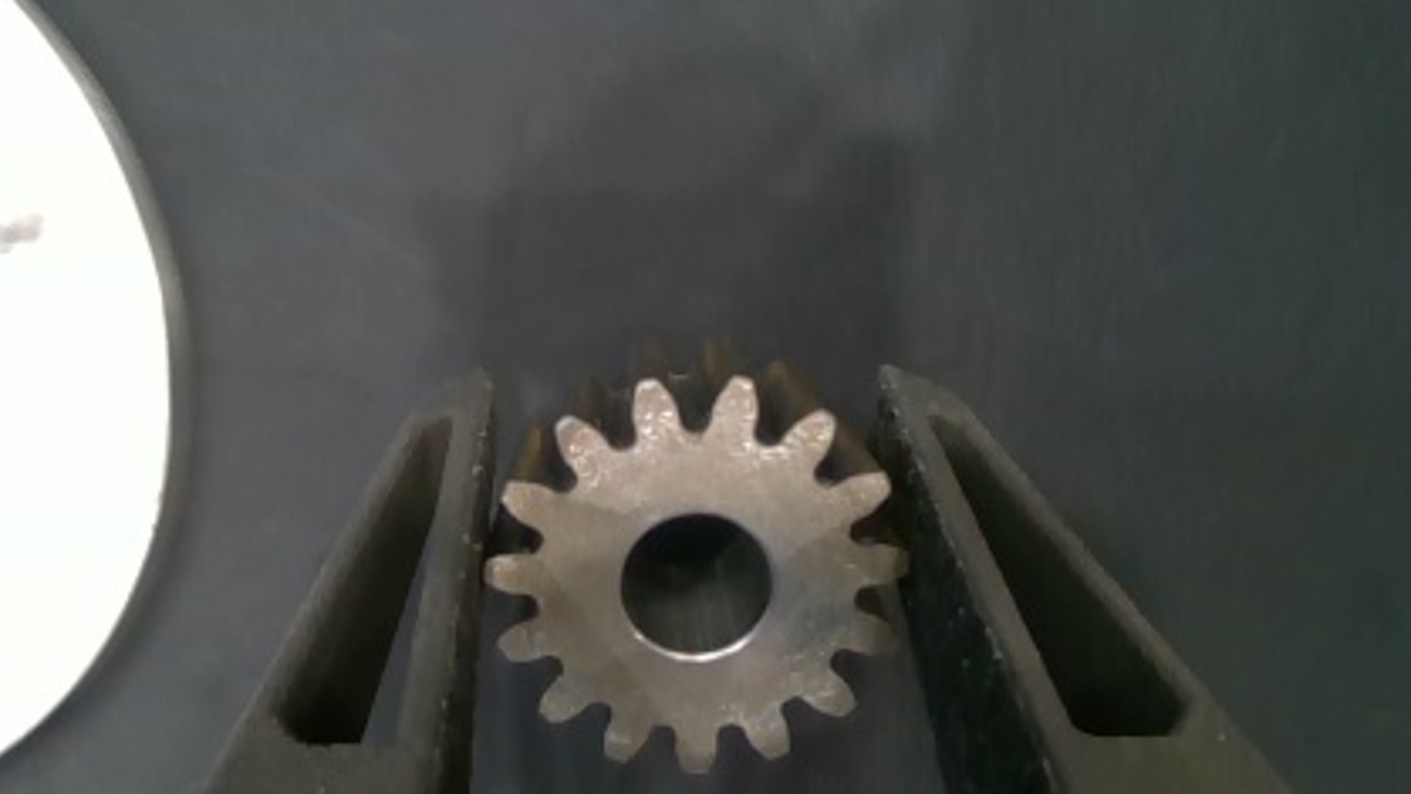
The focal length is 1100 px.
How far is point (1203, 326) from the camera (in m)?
0.138
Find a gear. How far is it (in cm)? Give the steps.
Pixel: (693, 576)
Edges: (656, 380), (728, 724)
Size in pixels = √((728 - 656)² + (724 - 380)²) = 351 px
Real size ≈ 3.5 cm
Depth = focal length × real size / size in pixels = 1100 × 3.5 / 351 = 11.0 cm
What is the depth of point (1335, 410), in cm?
13.9
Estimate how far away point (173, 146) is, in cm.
14.5
